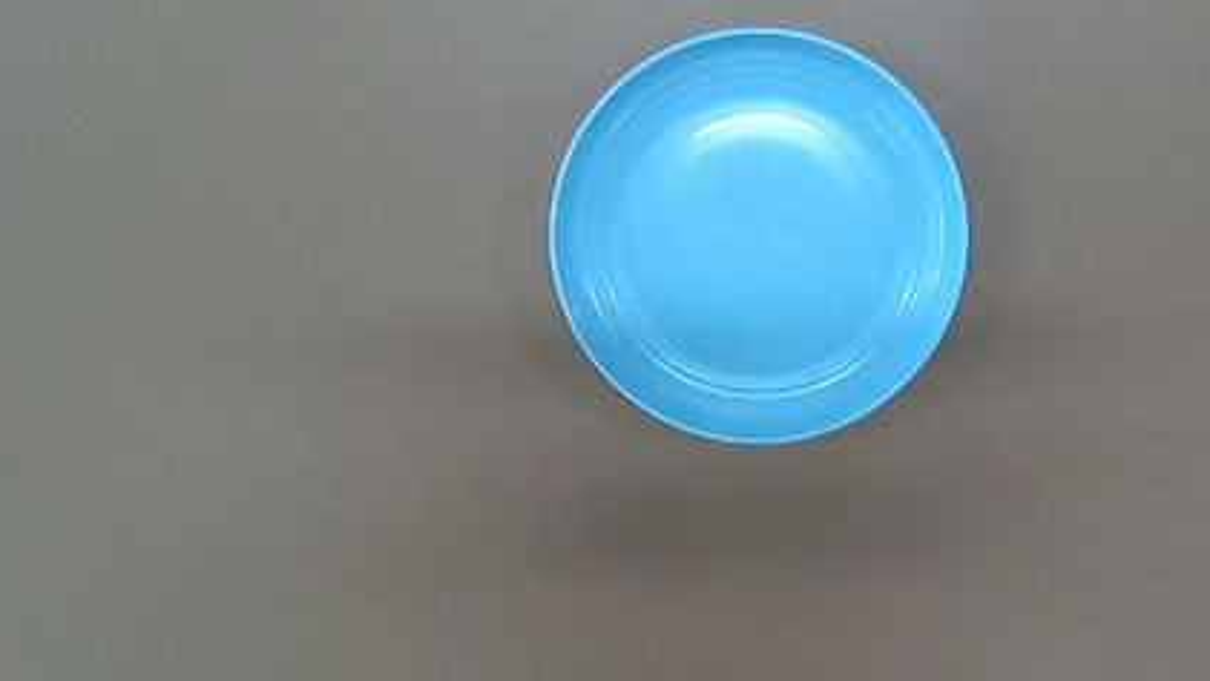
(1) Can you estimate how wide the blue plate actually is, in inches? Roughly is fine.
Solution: 8 inches.
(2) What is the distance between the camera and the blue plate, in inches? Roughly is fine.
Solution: 21 inches.
